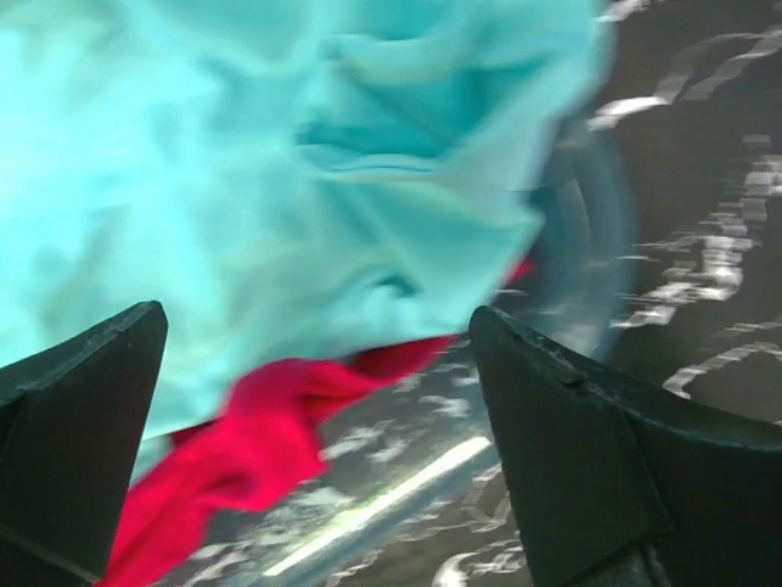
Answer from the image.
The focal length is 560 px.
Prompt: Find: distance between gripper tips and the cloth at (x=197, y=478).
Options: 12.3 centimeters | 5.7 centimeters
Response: 12.3 centimeters

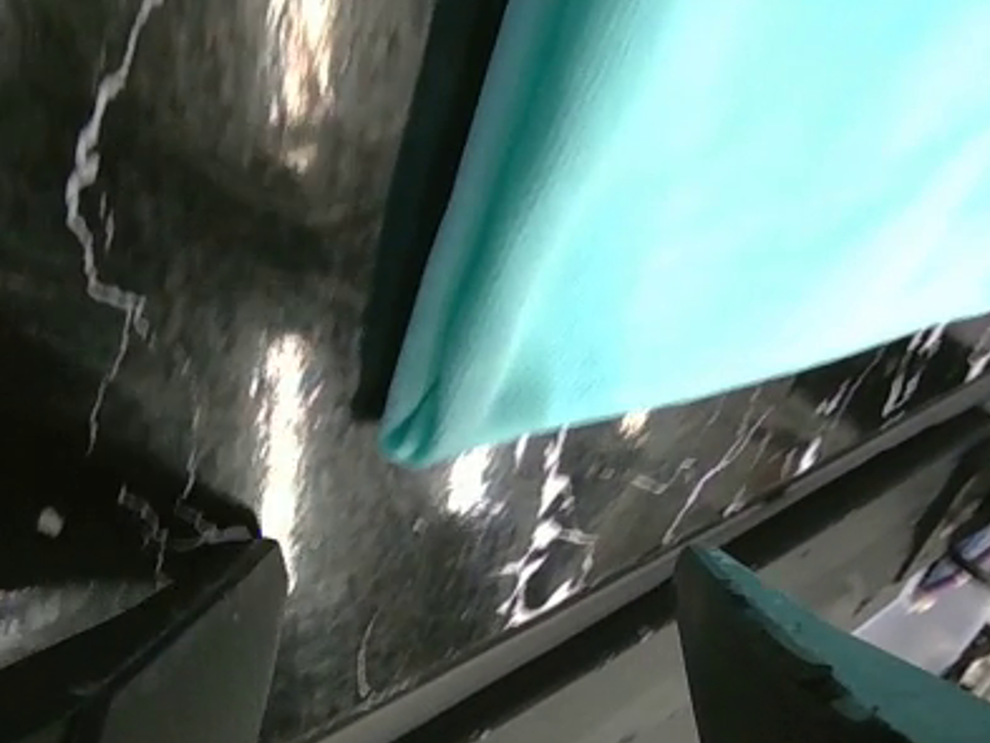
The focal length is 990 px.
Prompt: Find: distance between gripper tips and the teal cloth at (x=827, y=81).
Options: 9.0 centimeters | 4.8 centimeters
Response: 9.0 centimeters

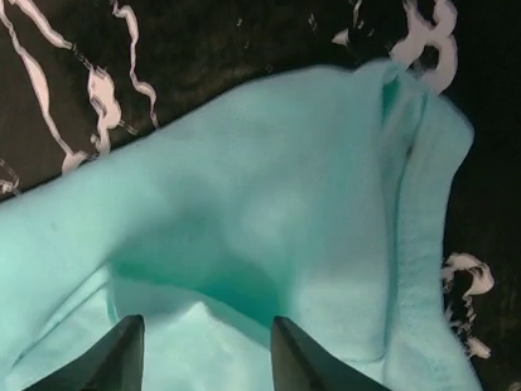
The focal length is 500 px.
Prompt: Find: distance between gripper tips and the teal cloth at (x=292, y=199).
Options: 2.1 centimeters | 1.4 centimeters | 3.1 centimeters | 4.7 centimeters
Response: 4.7 centimeters

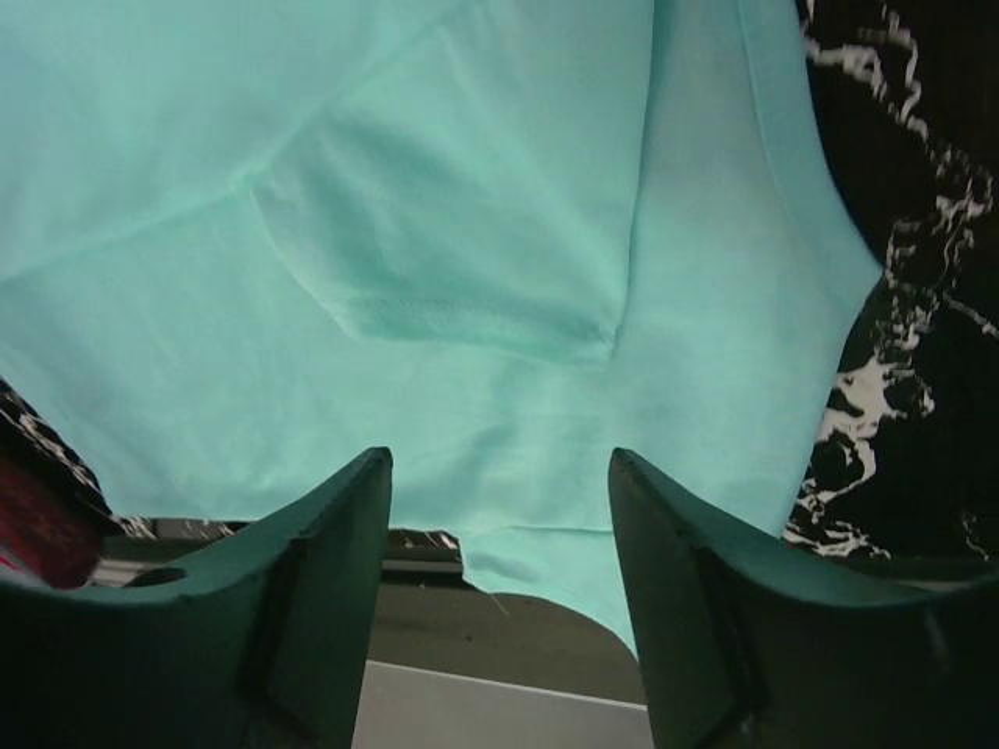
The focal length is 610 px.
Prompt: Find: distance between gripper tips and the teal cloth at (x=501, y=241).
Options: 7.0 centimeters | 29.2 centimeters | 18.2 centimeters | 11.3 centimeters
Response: 11.3 centimeters

